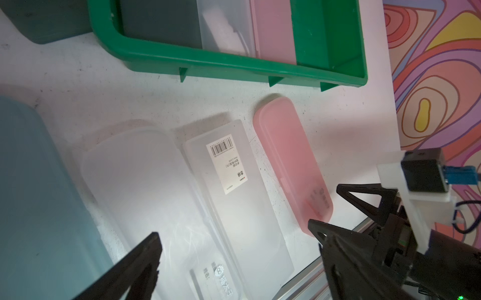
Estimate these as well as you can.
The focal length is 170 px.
How far does the green storage box at (234,65) sit from the gripper fingertips? Measure in mm. A rough figure will do. Use a full sentence.
Answer:
The separation between the fingertips and the green storage box at (234,65) measures 135 millimeters.
side-to-side offset of the pink pencil case at (291,161) from fingertips
Measure in mm. A rough figure will do. Use a full sentence.
Answer:
Relative to the jaws, the side-to-side position of the pink pencil case at (291,161) is 75 millimeters right.
